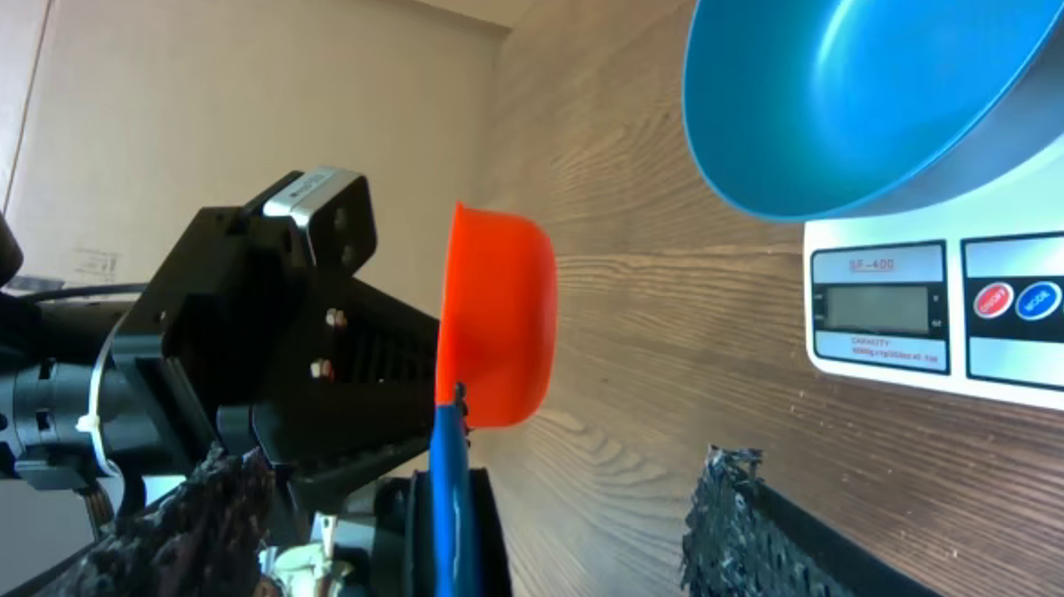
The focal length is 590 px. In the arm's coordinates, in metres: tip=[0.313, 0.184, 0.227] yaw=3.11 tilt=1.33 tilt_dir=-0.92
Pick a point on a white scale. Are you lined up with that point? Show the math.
White scale: at (937, 298)
Where the gripper would land, going straight down: (486, 487)
Error right in the picture ≈ -0.051 m (as if seen from straight overhead; perspective puts the point's pixel right of the landing spot)
Error up in the picture ≈ 0.084 m
Picture right, in the arm's axes = (cos(yaw), sin(yaw)) = (cos(3.11), sin(3.11)) = (-1.000, 0.032)
Picture up, in the arm's axes = (-sin(yaw), cos(yaw)) = (-0.032, -1.000)
Move = error right · picture right + error up · picture up = -0.051 · (-1.000, 0.032) + 0.084 · (-0.032, -1.000) = (0.048, -0.086) m
Target = tip + move = (0.313, 0.184) + (0.048, -0.086) = (0.361, 0.098) m
Distance to move = √(0.048² + (-0.086)²) = 0.098 m
Lined up (within 0.02 m)? 0.098 ≥ 0.02, so no
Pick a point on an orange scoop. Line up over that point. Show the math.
Orange scoop: at (498, 322)
Where the gripper would land, going straight down: (486, 487)
Error right in the picture ≈ -0.030 m (as if seen from straight overhead; perspective puts the point's pixel right of the landing spot)
Error up in the picture ≈ 0.040 m
Picture right, in the arm's axes = (cos(yaw), sin(yaw)) = (cos(3.11), sin(3.11)) = (-1.000, 0.032)
Picture up, in the arm's axes = (-sin(yaw), cos(yaw)) = (-0.032, -1.000)
Move = error right · picture right + error up · picture up = -0.030 · (-1.000, 0.032) + 0.040 · (-0.032, -1.000) = (0.029, -0.041) m
Target = tip + move = (0.313, 0.184) + (0.029, -0.041) = (0.342, 0.143) m
Distance to move = √(0.029² + (-0.041)²) = 0.050 m
Lined up to begin with (within 0.02 m)? 0.050 ≥ 0.02, so no
